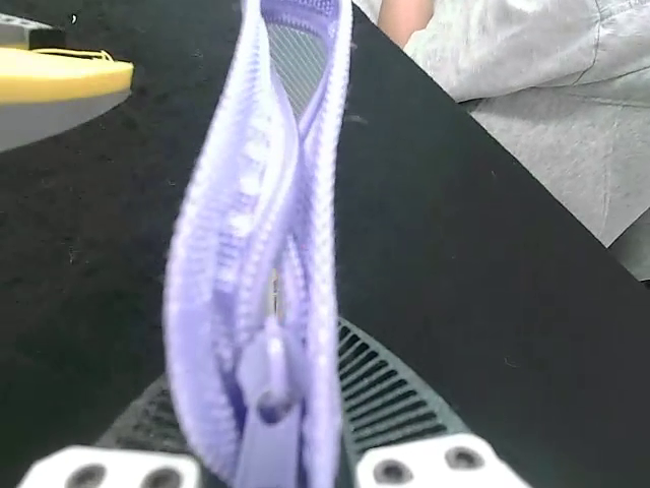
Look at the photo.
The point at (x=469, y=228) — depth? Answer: 37 centimetres
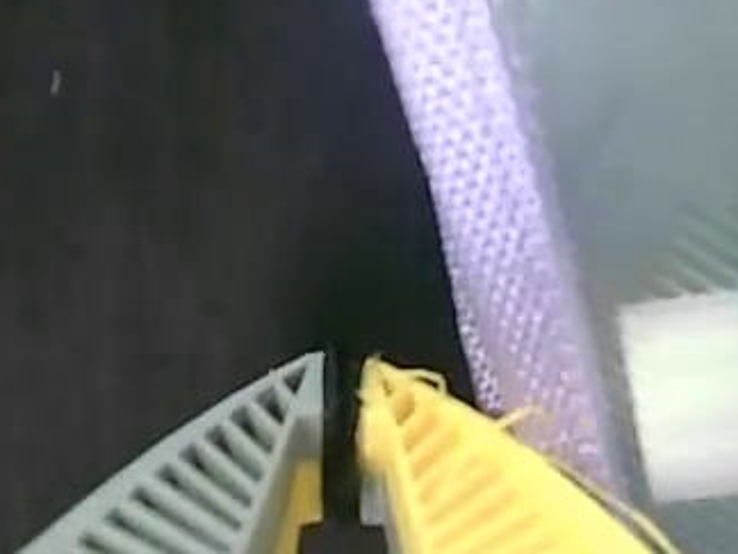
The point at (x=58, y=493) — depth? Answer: 17 centimetres
